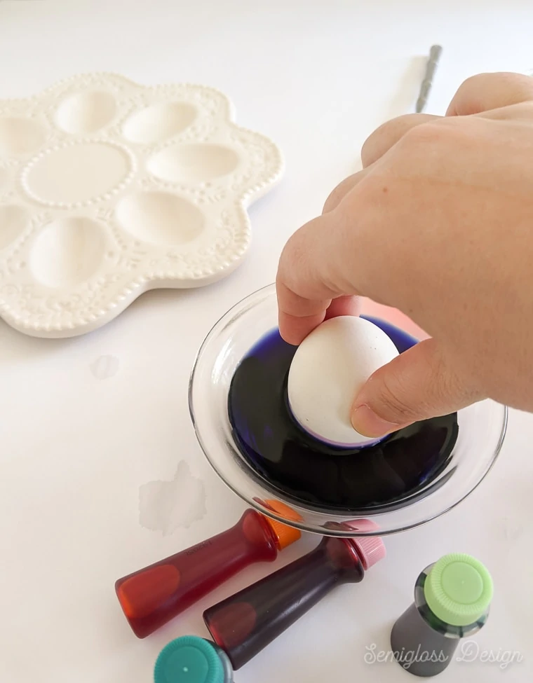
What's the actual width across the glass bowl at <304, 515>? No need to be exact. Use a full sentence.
The true width of the glass bowl at <304, 515> is 11 cm.

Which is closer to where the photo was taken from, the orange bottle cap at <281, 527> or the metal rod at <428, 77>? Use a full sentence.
Of the two, the orange bottle cap at <281, 527> and the metal rod at <428, 77>, the one nearest the camera is the orange bottle cap.

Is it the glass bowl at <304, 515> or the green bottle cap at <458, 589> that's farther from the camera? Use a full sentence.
Given the glass bowl at <304, 515> and the green bottle cap at <458, 589>, the farther one from the lens is the glass bowl.

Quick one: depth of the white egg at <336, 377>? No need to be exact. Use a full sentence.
The white egg at <336, 377> has a depth from the camera of 31 cm.

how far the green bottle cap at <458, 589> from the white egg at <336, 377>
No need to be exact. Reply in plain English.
Straight-line distance, the green bottle cap at <458, 589> to the white egg at <336, 377>: 9 cm.

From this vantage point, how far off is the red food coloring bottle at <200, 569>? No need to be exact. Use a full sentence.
The estimated depth of the red food coloring bottle at <200, 569> from the camera is 29 cm.

